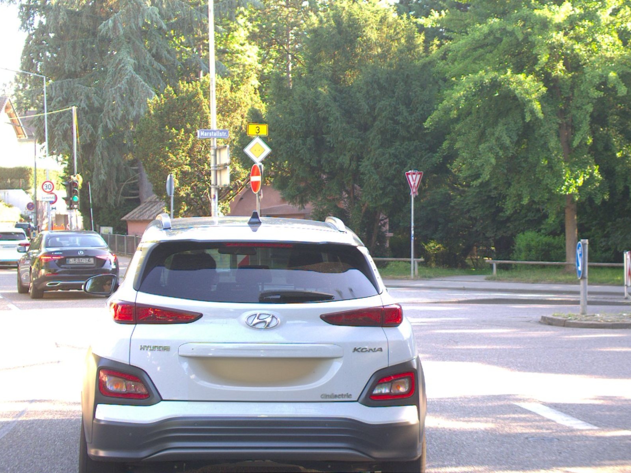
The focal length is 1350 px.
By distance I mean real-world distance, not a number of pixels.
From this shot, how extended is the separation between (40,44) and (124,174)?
771cm

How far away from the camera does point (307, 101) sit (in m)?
41.6

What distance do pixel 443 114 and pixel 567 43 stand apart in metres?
4.44

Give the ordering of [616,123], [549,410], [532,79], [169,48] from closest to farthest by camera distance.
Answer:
[549,410]
[532,79]
[616,123]
[169,48]

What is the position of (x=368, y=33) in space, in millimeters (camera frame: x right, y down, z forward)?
(1643, -6303, 42262)

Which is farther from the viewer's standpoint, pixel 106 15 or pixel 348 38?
pixel 106 15

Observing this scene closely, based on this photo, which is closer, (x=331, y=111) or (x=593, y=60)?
(x=593, y=60)

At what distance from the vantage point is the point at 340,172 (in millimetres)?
44345

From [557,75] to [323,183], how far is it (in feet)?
28.2

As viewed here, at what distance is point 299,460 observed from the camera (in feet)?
20.6

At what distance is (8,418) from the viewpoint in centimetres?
1042

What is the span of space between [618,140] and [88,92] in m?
33.8

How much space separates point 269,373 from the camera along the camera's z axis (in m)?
6.32

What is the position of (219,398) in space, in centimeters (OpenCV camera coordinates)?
(-45, 75, 632)

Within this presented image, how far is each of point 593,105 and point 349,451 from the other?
3257 cm

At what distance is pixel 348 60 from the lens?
42.9 metres

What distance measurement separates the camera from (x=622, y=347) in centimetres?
1770

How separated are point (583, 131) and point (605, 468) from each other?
107ft

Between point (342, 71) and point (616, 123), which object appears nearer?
point (342, 71)

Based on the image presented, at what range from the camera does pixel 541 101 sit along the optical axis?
36444 mm

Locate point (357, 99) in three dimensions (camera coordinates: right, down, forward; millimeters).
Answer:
(1296, -4193, 41461)

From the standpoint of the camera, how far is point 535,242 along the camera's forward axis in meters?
55.6

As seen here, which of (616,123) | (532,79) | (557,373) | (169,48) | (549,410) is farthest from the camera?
(169,48)
